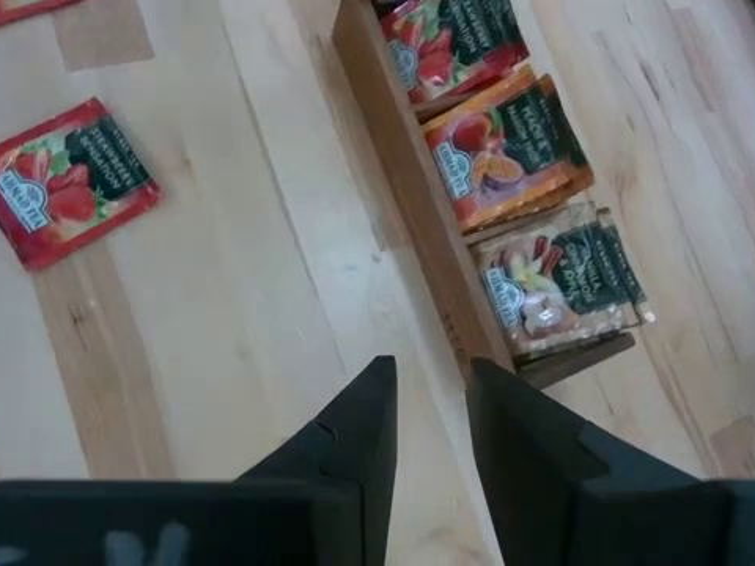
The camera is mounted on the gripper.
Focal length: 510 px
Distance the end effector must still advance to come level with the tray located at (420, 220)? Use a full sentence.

Looking down the gripper's axis, the fingertips are behind the tray located at (420, 220) by 19.0cm.

